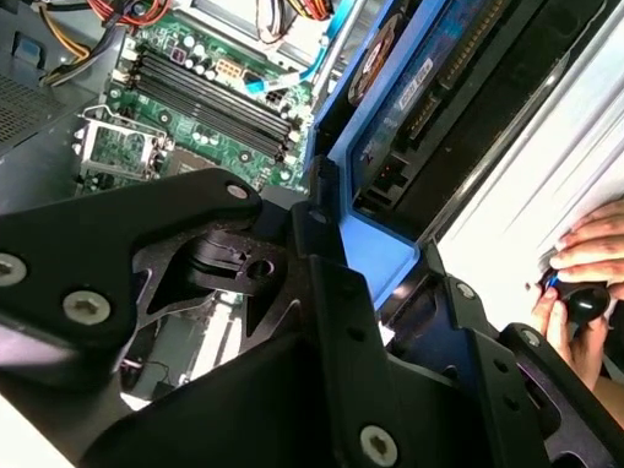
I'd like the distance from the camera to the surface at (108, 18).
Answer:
around 346 mm
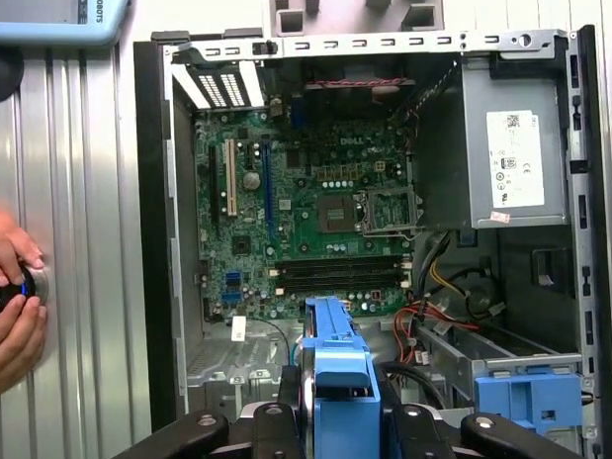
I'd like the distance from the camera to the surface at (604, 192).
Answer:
around 301 mm
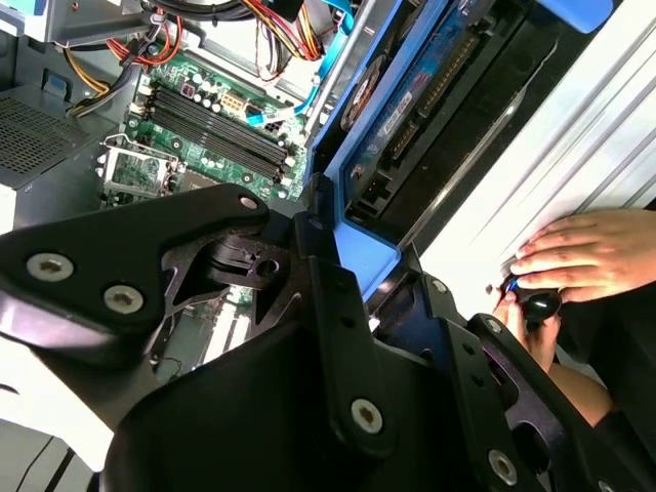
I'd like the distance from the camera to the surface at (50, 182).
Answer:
around 312 mm
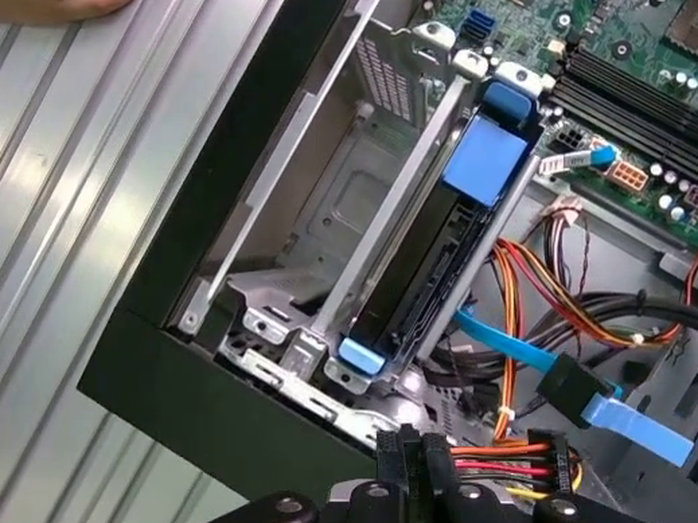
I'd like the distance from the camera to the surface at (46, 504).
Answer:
around 393 mm
